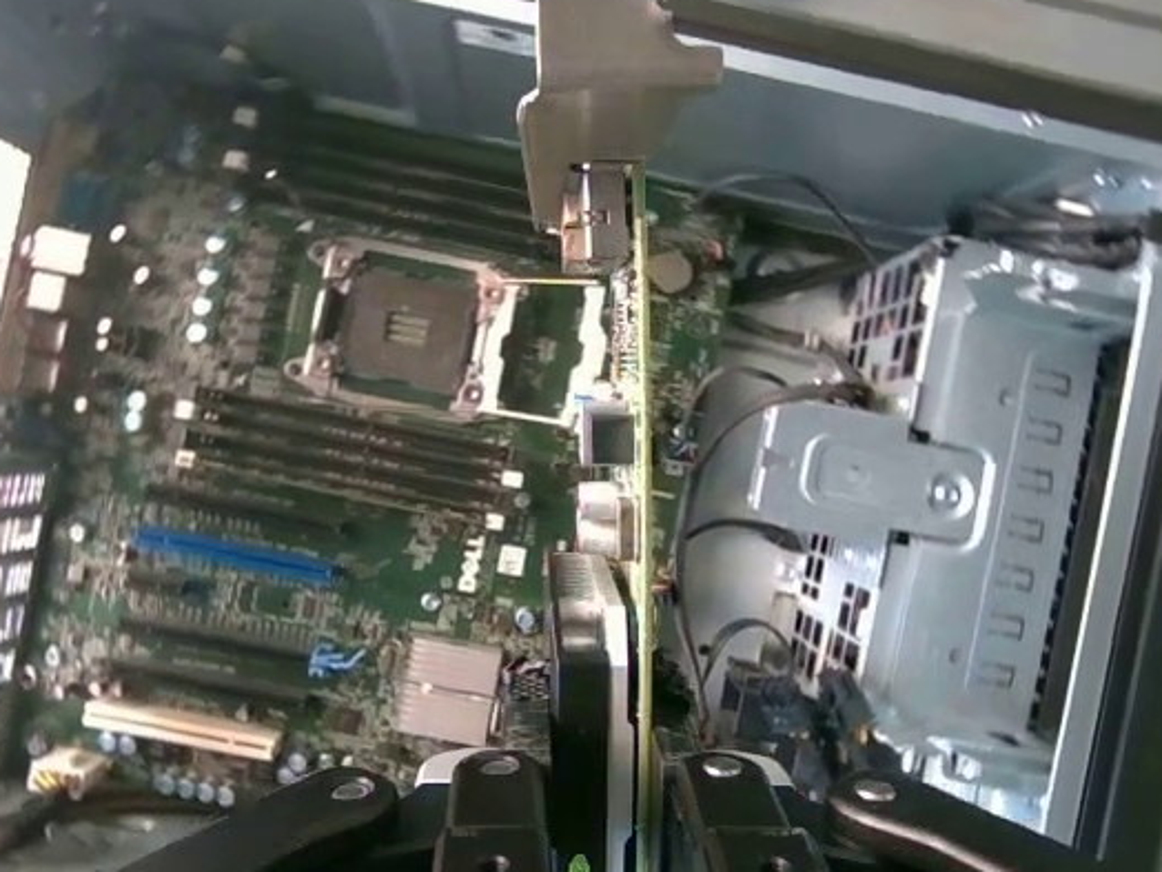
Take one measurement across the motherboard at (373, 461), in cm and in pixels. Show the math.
True span: about 28.7 cm
Edge pixels: (58, 431), (679, 492)
Span in pixels = sqrt((679 - 58)^2 + (492 - 431)^2) = 624 px
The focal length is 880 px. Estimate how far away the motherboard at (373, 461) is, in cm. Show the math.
Depth = focal length * true span / span in pixels = 880 * 28.7 / 624 = 40.5 cm
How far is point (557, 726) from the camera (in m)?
0.124
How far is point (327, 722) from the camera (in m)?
0.402
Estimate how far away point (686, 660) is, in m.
0.411
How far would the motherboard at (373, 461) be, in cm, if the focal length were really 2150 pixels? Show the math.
Depth = focal length * true span / span in pixels = 2150 * 28.7 / 624 = 98.9 cm
